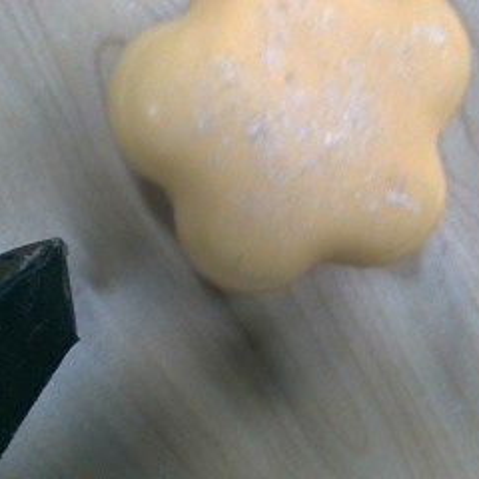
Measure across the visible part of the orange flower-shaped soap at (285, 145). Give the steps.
Actual size ~ 5.6 cm
Endpoints: (120, 145), (436, 145)
Size in pixels = 436 - 120 = 316 px
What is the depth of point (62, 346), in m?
0.08
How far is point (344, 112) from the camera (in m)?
0.07
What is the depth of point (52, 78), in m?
0.10
